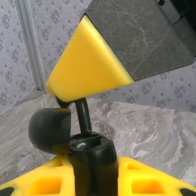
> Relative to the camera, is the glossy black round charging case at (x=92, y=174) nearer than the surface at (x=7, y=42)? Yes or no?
yes
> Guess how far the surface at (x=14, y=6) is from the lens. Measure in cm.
71.4cm from the camera.
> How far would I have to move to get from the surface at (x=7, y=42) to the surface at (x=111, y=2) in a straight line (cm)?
My estimate is 72.9cm.
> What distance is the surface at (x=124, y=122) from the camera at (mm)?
Somewhere near 597mm.
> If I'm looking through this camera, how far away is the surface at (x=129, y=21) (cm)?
I'd estimate 8.3cm.
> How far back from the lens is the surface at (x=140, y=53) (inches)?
Depth: 3.3in.
